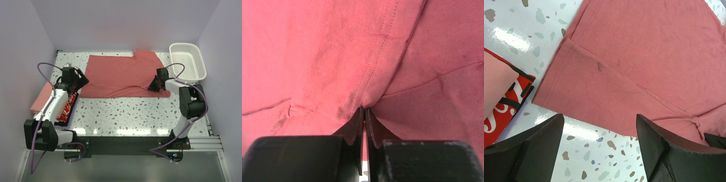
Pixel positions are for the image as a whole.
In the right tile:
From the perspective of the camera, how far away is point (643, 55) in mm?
319

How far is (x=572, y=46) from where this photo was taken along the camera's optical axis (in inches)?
9.80

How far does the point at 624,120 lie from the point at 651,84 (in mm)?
105

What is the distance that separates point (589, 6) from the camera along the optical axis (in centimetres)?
25.5

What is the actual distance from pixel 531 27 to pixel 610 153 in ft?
0.910

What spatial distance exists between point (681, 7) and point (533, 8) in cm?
32.5

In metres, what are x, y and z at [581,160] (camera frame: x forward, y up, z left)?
(0.291, -0.135, 0.051)

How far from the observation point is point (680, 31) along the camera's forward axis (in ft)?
1.177

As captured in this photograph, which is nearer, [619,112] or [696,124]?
[619,112]

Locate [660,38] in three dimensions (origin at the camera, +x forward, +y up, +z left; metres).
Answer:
(0.335, 0.123, -0.122)

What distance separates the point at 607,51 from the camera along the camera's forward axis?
0.929 feet

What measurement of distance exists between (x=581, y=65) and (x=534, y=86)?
0.084 metres

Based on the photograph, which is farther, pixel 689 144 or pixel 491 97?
pixel 491 97

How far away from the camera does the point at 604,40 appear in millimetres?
277

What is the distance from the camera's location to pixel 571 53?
0.820ft

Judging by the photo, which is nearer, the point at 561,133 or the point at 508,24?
the point at 561,133

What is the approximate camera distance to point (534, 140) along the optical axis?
87 mm
